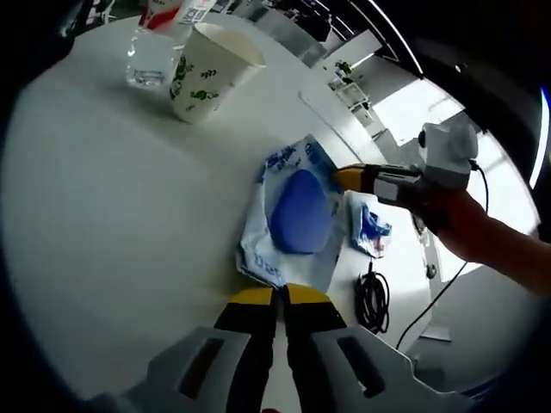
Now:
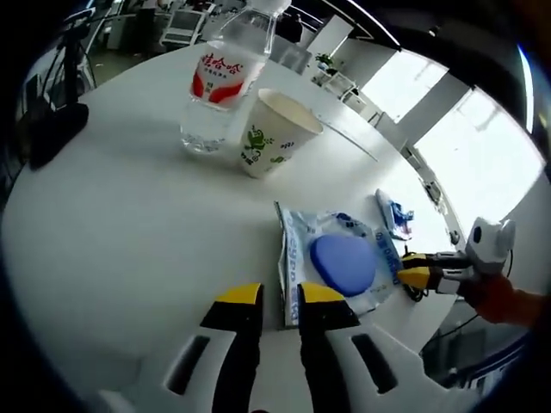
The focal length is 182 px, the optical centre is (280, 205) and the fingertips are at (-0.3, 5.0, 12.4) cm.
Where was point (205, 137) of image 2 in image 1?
[139, 66]
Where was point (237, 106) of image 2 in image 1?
[177, 37]
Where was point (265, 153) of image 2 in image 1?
[185, 84]
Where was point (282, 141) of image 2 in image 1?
[203, 69]
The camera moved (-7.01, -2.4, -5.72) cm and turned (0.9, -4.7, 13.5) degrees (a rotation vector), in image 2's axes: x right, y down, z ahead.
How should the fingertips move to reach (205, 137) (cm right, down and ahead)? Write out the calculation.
Match in image 1: (139, 66)
Lens distortion: too large to triangulate
Depth by eye ≈ 15.8 cm
Right of the camera ≈ -7.4 cm
Down from the camera ≈ -6.6 cm
From the fingertips = (right, down, depth) − fingertips = (-7.4, -6.6, 15.8) − (-0.3, 5.0, 12.4) = (-7.1, -11.6, 3.4) cm
Would closing now pinch that exact spot? no
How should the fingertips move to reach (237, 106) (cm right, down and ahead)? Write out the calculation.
Match in image 1: (177, 37)
Lens distortion: too large to triangulate
Depth by eye ≈ 13.9 cm
Right of the camera ≈ -3.8 cm
Down from the camera ≈ -8.6 cm
From the fingertips = (right, down, depth) − fingertips = (-3.8, -8.6, 13.9) − (-0.3, 5.0, 12.4) = (-3.5, -13.6, 1.5) cm
Would closing now pinch that exact spot? no
